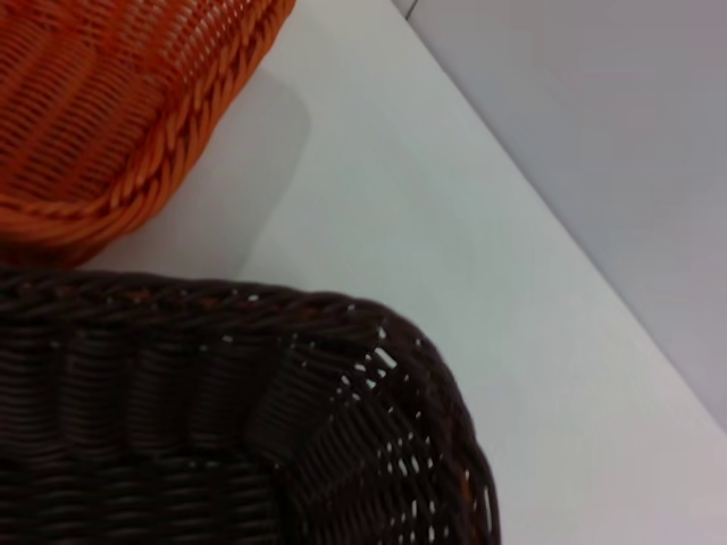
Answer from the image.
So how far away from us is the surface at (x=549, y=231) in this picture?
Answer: 47.1 cm
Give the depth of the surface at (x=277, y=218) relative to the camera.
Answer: 37.6 cm
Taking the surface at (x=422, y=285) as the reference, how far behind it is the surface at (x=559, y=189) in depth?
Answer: 7.6 cm
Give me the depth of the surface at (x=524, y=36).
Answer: 44.4 cm
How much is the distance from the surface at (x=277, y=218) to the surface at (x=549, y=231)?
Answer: 19.7 cm
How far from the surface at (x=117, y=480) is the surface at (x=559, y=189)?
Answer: 33.4 cm
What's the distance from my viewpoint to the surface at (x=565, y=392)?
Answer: 41.0 cm
